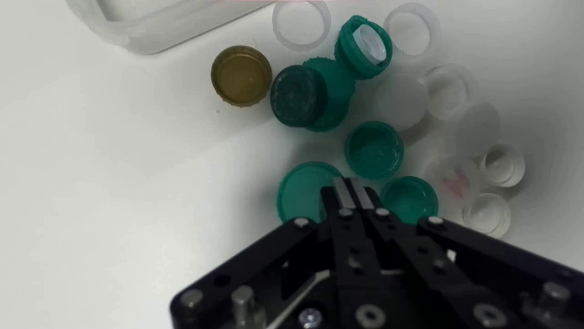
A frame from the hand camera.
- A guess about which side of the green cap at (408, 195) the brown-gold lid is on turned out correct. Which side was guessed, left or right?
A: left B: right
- A
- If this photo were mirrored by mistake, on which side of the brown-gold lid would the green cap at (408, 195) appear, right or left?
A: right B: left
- B
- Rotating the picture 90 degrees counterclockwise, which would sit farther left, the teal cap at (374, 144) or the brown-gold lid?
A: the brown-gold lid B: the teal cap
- A
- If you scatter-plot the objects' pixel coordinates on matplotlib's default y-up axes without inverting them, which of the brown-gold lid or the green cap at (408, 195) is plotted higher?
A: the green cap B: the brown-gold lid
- A
